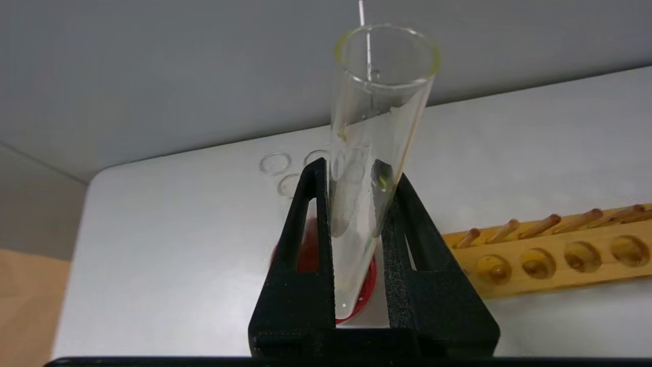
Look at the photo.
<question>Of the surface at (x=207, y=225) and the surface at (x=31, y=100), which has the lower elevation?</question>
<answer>The surface at (x=207, y=225) is lower.</answer>
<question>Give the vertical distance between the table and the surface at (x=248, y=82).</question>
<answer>It's 3.5 inches up.</answer>
